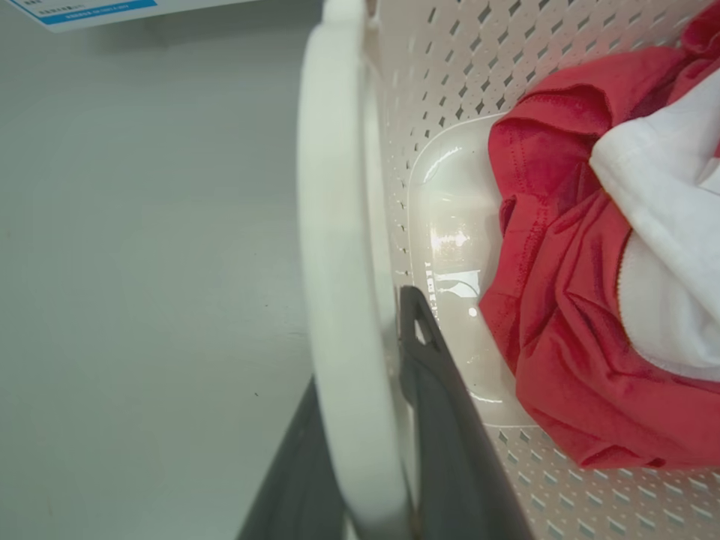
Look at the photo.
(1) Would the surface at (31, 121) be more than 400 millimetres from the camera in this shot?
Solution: no
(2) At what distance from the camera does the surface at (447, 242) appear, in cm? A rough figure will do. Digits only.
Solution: 20
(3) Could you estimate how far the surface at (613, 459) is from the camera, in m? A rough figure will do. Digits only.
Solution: 0.15
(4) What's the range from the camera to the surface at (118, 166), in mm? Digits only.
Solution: 225
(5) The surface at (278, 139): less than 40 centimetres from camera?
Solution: yes
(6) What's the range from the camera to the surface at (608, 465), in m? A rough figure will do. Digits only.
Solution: 0.15
